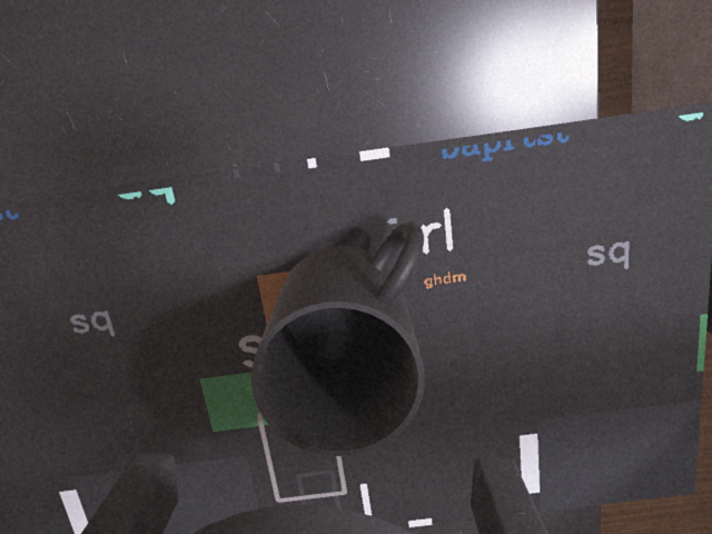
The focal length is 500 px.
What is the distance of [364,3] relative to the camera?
28.0 centimetres

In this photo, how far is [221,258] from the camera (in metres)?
0.320

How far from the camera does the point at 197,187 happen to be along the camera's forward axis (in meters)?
0.307

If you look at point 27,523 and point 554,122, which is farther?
point 27,523

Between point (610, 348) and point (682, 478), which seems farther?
point (682, 478)

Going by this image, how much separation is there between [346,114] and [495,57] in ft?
0.298

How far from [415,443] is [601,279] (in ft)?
0.555

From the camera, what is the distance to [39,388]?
34.6cm

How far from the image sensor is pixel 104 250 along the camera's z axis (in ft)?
1.043

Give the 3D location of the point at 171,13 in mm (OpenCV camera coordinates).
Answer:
(-102, -141, 280)

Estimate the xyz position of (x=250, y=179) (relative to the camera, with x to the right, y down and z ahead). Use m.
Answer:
(-0.064, -0.053, 0.306)

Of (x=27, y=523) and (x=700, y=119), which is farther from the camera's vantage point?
(x=27, y=523)

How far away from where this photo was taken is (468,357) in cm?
34.2

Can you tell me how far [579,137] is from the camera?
30.0 centimetres

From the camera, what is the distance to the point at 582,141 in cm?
30.1

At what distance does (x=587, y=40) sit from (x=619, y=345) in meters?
0.195

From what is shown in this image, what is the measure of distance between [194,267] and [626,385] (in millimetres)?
303
